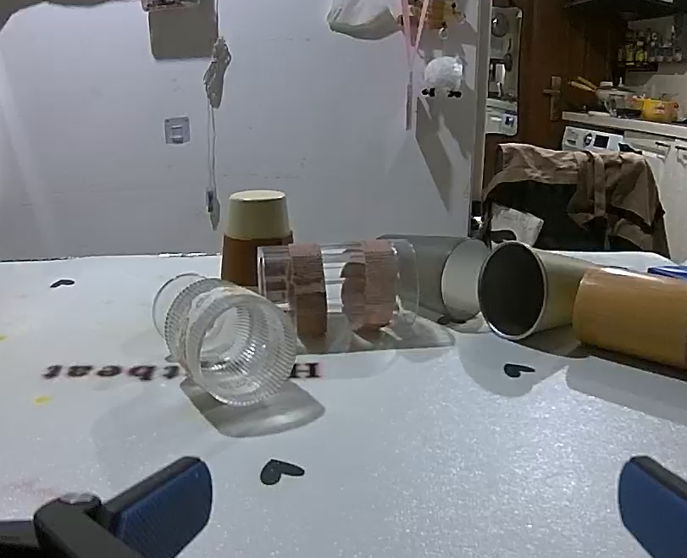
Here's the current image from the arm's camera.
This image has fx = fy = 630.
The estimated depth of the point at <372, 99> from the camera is 1.33 m.
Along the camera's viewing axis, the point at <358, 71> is 1.31 m out.
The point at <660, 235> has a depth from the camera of 1.40 m.
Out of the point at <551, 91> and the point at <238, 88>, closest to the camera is the point at <238, 88>.
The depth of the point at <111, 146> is 1.32 m.
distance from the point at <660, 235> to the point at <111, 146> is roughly 1.30 m
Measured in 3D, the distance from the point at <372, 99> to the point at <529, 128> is 2.30 m.
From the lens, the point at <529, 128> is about 3.36 m away.
